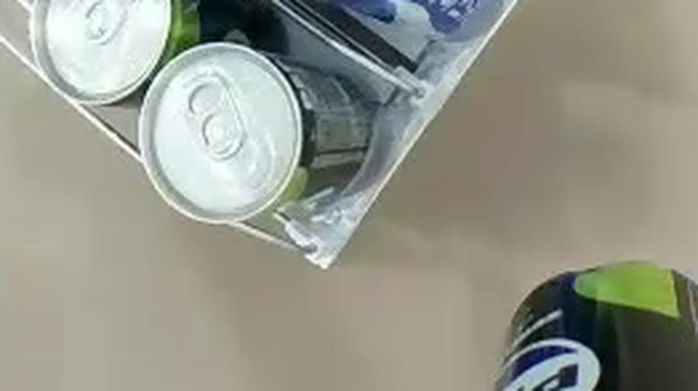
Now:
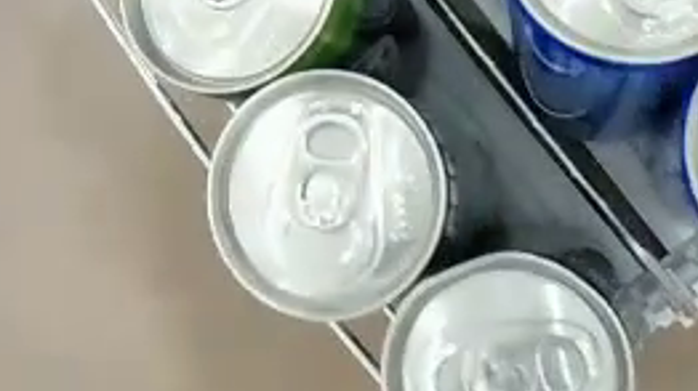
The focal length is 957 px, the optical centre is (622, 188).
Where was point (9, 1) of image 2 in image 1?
out of view
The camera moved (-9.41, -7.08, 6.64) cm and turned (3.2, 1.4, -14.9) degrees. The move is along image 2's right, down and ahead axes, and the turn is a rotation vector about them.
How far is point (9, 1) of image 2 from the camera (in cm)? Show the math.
Match in image 1: out of view, so can't triangulate
Depth ≈ 31.4 cm
